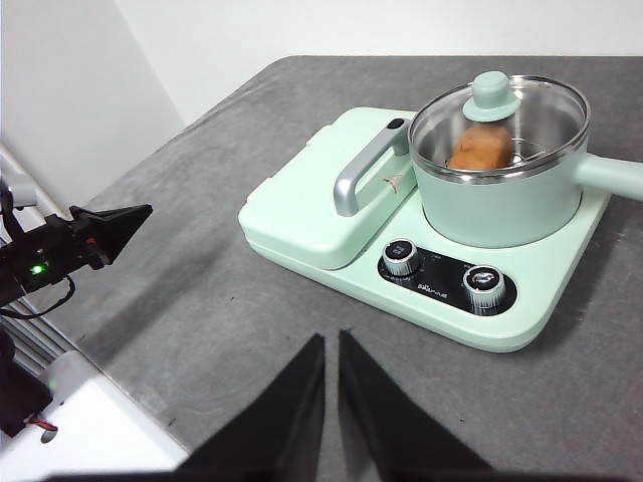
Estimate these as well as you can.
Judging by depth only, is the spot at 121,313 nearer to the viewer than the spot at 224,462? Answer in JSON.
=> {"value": false}
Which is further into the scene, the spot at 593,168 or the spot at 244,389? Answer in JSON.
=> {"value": "spot at 244,389"}
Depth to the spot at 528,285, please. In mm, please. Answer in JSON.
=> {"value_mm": 387}
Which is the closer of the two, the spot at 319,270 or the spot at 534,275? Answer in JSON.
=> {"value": "spot at 534,275"}
